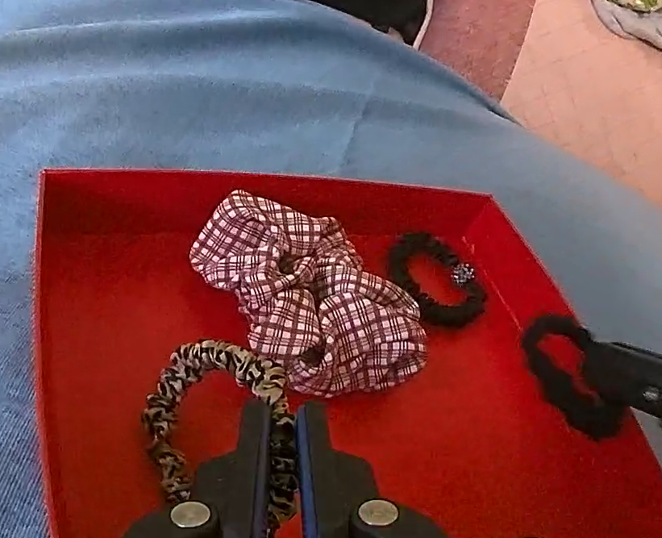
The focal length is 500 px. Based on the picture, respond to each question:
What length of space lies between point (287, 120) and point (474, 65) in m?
0.320

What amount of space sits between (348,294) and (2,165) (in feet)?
0.569

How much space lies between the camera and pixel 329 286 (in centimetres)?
18.3

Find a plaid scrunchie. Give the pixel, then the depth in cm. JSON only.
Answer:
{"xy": [321, 306], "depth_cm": 17.6}

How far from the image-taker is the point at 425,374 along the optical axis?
0.212 meters

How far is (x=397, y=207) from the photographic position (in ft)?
0.837

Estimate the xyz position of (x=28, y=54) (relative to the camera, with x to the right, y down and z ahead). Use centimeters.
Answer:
(-18.9, -14.1, 25.3)

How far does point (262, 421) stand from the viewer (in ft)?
0.326

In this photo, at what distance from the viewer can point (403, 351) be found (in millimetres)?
178

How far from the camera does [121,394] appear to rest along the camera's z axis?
0.152 m

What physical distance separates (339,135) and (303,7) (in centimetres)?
17.4

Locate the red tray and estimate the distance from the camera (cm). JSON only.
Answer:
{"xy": [127, 273], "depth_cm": 18.5}

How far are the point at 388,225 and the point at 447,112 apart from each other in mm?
225

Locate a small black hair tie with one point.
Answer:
(438, 281)

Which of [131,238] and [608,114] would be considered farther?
[608,114]

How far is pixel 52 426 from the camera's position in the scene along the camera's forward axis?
0.434ft

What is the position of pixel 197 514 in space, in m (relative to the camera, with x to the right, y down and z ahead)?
(-0.020, 0.038, 0.068)

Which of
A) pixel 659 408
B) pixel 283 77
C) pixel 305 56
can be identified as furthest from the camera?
pixel 305 56

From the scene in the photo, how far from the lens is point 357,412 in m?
0.185

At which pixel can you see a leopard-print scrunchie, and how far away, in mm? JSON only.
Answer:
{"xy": [176, 394], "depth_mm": 146}

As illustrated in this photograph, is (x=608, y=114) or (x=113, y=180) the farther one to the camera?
(x=608, y=114)
